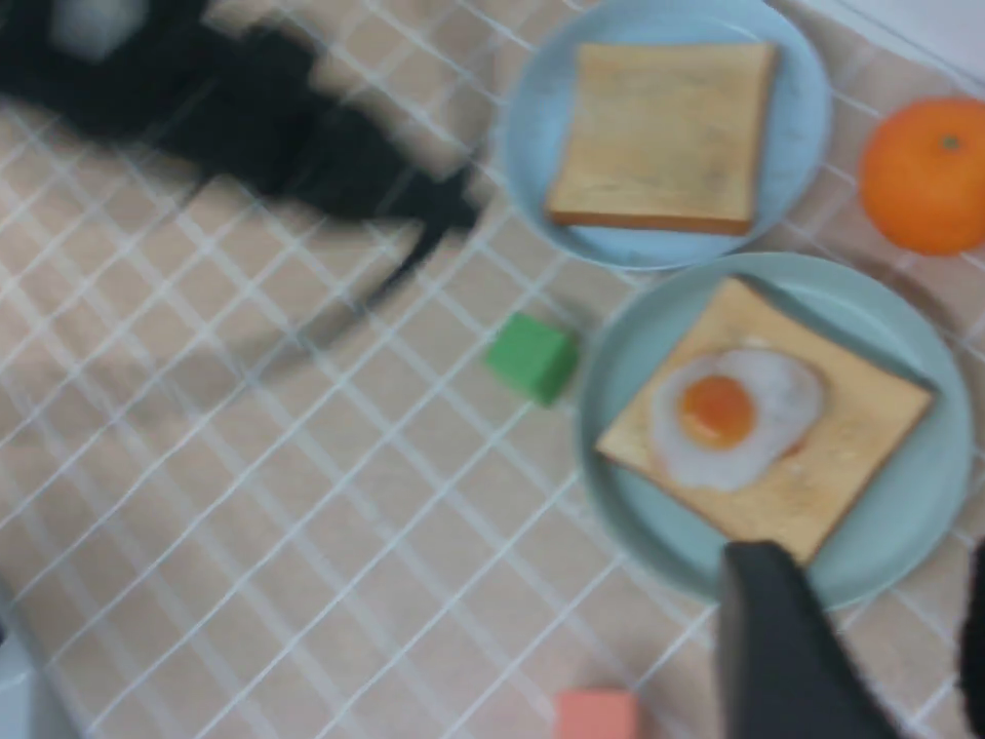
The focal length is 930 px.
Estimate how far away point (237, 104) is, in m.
0.31
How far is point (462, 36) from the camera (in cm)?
61.7
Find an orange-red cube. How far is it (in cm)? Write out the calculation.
Position in the image: (595, 711)
Opposite edges: (557, 714), (637, 714)
Apparent span = 637 - 557 = 80 px
Real span ~ 3.6 cm
Distance = focal length * real span / apparent span = 930 * 3.6 / 80 = 41.9 cm
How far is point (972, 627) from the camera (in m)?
0.11
